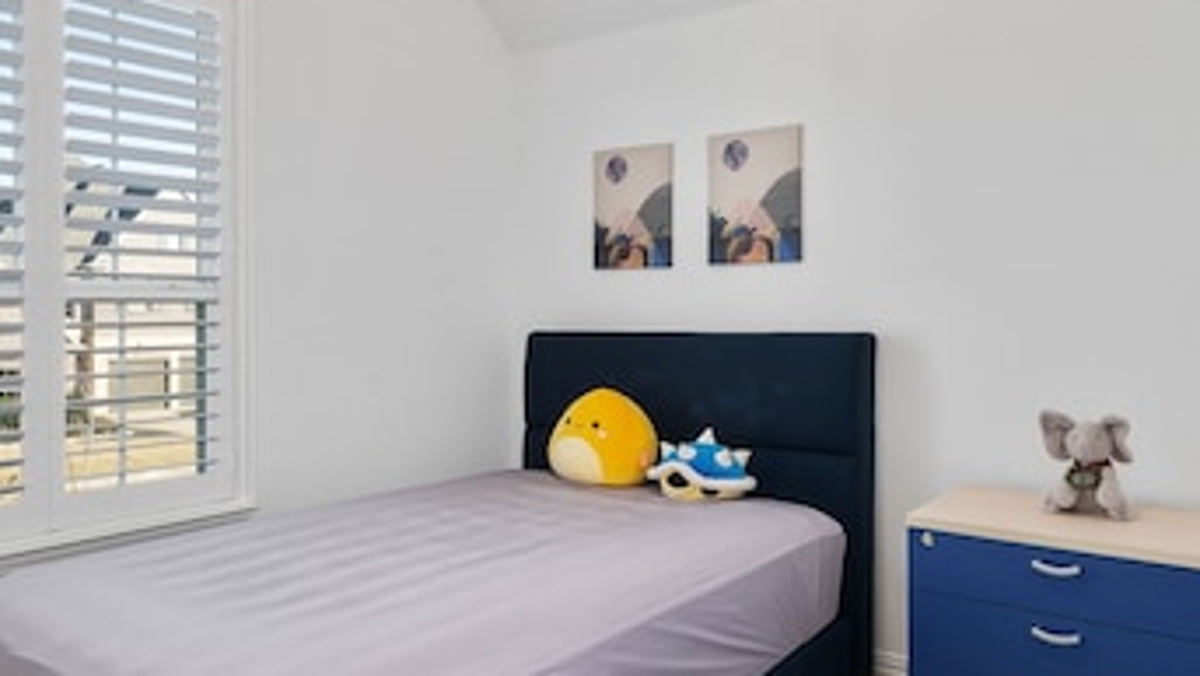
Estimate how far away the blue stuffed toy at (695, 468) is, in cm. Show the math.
Edges: (645, 480), (754, 475)
Real span ≈ 36.7 cm
Span in pixels = √((754 − 645)² + (480 − 475)²) = 109 px
Focal length ≈ 920 px
Distance = focal length × real span / span in pixels = 920 × 36.7 / 109 = 309.8 cm
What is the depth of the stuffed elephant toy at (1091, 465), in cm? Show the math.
Edges: (1107, 415), (1107, 518)
Real span ≈ 28.0 cm
Span in pixels = 518 − 415 = 103 px
Distance = focal length × real span / span in pixels = 920 × 28.0 / 103 = 250.1 cm
